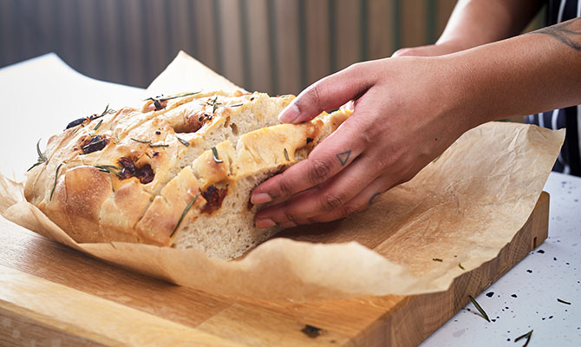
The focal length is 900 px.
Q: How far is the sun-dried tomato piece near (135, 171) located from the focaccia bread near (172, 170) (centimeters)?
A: Between the sun-dried tomato piece near (135, 171) and the focaccia bread near (172, 170), the distance is 2.8 cm.
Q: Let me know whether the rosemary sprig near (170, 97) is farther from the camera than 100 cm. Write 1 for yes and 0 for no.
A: 0
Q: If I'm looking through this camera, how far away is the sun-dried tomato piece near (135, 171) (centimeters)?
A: In this image, the depth of the sun-dried tomato piece near (135, 171) is roughly 63.6 cm.
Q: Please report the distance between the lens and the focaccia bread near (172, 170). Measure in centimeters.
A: The camera sees the focaccia bread near (172, 170) at a depth of 62.9 cm.
